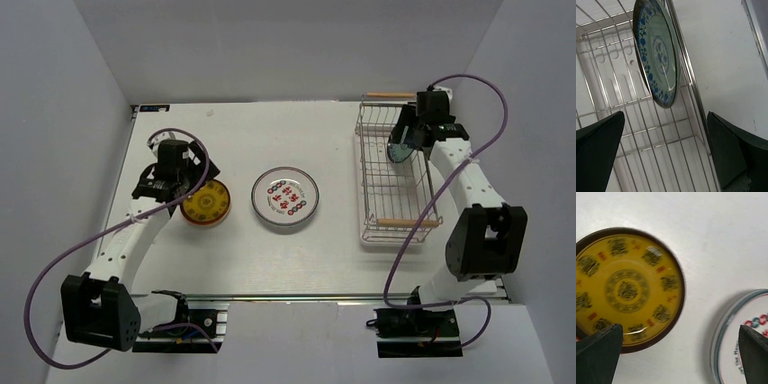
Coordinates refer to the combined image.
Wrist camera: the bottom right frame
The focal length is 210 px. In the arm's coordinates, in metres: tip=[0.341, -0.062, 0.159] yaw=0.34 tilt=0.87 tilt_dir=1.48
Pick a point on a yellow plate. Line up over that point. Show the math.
Yellow plate: pixel (620, 288)
Going straight down, the gripper lands at: (637, 307)
Error right in the picture ≈ -0.021 m
Error up in the picture ≈ 0.025 m
Picture right, in the arm's axes = (cos(yaw), sin(yaw)) = (cos(0.34), sin(0.34)) = (0.943, 0.333)
Picture up, in the arm's axes = (-sin(yaw), cos(yaw)) = (-0.333, 0.943)
Move = error right × picture right + error up × picture up = -0.021 × (0.943, 0.333) + 0.025 × (-0.333, 0.943) = (-0.028, 0.017) m
Target = tip + move = (0.341, -0.062) + (-0.028, 0.017) = (0.313, -0.045) m
Distance to move = √((-0.028)² + 0.017²) = 0.033 m
Already lined up (within 0.02 m)? 0.033 ≥ 0.02, so no
